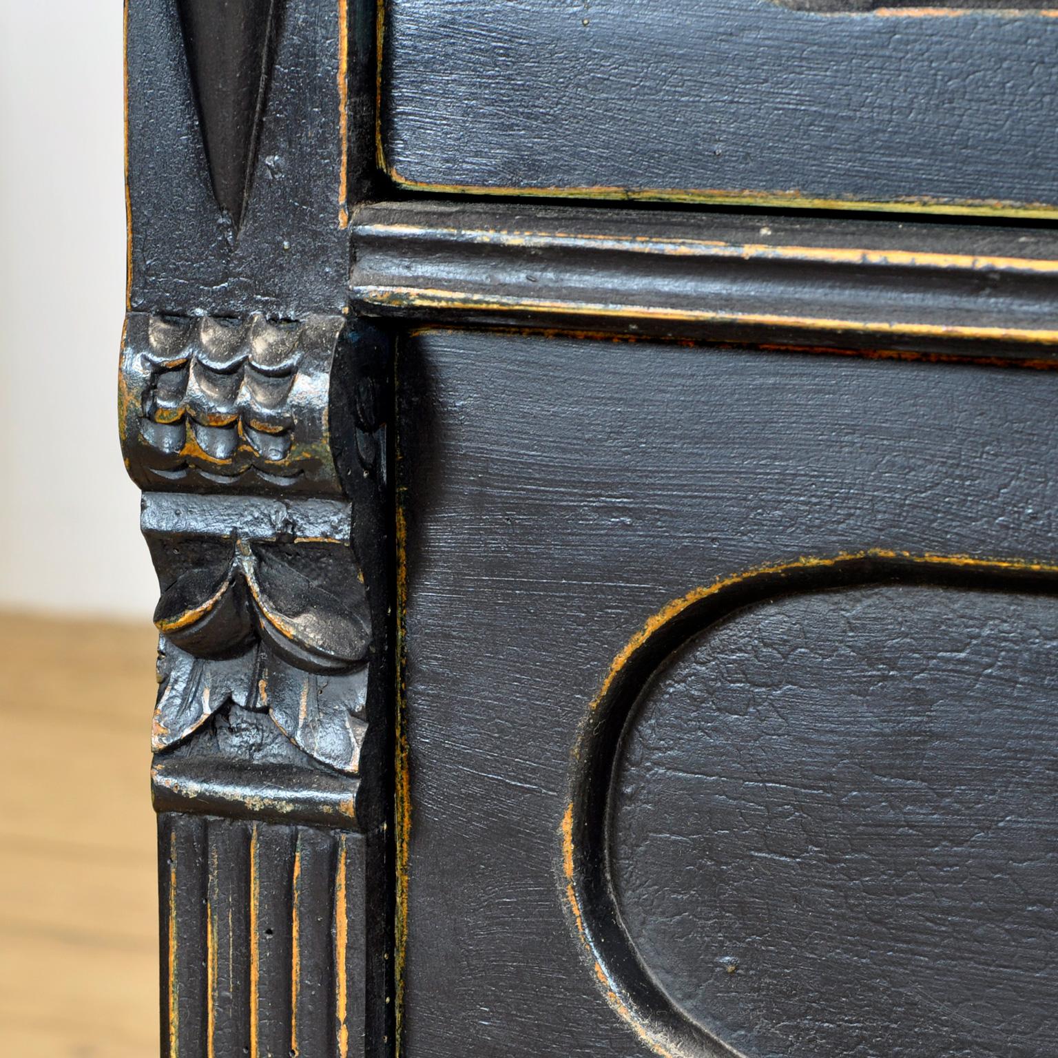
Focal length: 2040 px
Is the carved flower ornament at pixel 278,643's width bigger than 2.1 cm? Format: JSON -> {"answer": true}
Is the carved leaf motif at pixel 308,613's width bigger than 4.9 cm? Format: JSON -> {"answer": false}
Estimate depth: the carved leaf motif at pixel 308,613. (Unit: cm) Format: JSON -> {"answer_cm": 44.5}
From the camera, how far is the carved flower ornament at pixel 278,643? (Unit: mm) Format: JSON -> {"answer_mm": 446}
